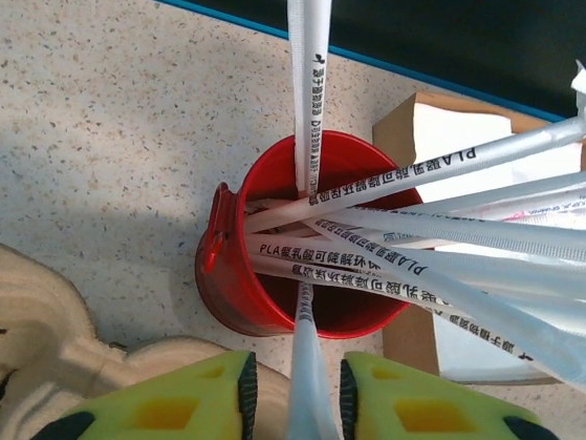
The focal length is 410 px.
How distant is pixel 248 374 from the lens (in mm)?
88

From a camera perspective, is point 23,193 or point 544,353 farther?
point 23,193

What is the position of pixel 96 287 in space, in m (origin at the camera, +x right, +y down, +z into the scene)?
(-0.116, 0.040, 0.240)

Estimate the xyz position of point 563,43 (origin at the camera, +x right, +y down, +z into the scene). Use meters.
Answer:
(0.249, -0.162, 0.373)

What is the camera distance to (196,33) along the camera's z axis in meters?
0.31

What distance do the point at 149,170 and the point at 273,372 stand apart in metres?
0.16

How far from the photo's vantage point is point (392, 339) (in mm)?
293

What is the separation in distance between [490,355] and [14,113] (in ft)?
1.13

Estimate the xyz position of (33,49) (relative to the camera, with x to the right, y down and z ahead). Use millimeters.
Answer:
(-168, -110, 261)

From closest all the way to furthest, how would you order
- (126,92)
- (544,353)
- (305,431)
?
(305,431), (544,353), (126,92)

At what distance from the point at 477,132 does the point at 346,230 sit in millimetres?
188

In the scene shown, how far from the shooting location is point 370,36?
369 mm

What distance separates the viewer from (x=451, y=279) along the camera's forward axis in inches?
6.11

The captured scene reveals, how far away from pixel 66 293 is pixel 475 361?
248 mm

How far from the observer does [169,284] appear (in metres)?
0.26

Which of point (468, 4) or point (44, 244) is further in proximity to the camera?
point (468, 4)

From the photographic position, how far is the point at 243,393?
0.275 ft

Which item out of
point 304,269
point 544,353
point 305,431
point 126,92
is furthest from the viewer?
point 126,92

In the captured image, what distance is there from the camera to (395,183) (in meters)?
0.19

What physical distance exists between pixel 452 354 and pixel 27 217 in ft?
0.90

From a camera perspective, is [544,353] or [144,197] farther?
[144,197]

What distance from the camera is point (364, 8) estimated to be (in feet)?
1.11

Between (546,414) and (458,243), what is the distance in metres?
0.28
